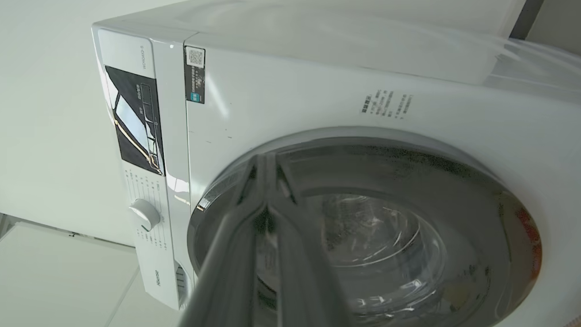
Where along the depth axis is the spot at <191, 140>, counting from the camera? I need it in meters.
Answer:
0.371 meters from the camera.
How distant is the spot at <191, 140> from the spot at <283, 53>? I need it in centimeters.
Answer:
Around 16.7 centimeters.
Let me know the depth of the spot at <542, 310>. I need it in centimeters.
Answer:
The camera is 50.7 centimeters from the spot at <542, 310>.
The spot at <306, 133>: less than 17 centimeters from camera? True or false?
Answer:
false
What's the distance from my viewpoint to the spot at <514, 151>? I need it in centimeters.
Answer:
34.2 centimeters.
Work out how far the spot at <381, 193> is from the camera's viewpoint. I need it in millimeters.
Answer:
Around 347 millimeters.
